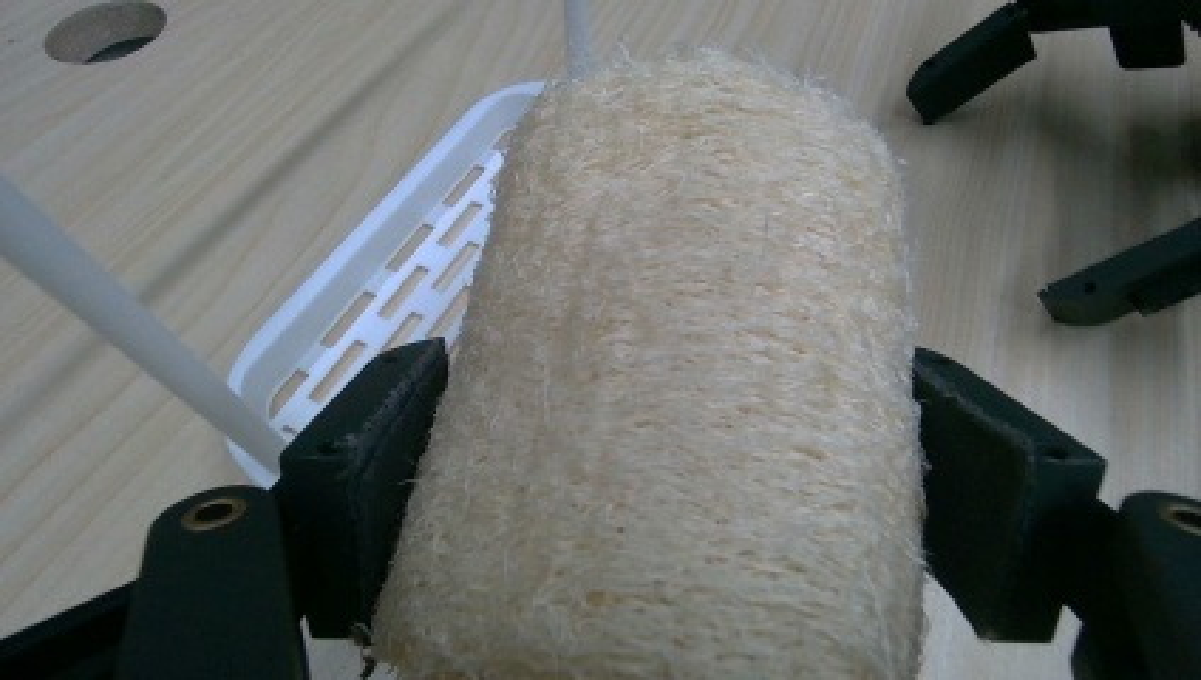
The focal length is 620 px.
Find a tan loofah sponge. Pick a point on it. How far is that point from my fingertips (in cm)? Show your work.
Where the fingertips would meet: pixel (653, 381), depth ≈ 11.4 cm
Tan loofah sponge: pixel (681, 372), depth ≈ 6.0 cm
Ahead = object depth - fingertip depth = 6.0 - 11.4 = -5.4 cm
Right of the fingertips ≈ -0.2 cm
Down from the fingertips ≈ -0.4 cm
Distance = √(ahead² + right² + down²) = √((-5.4)² + (-0.2)² + (-0.4)²) = 5.4 cm
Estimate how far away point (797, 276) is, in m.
0.07
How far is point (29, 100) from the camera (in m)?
0.25
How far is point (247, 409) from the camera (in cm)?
12.7
